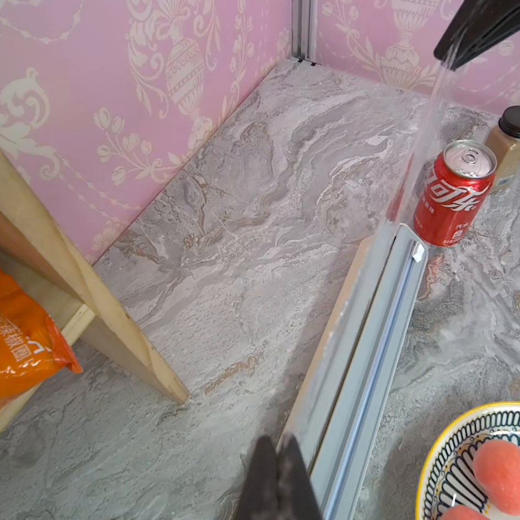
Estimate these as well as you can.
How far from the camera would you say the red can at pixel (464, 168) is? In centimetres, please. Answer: 39.1
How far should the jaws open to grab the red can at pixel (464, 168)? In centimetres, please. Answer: 6.0
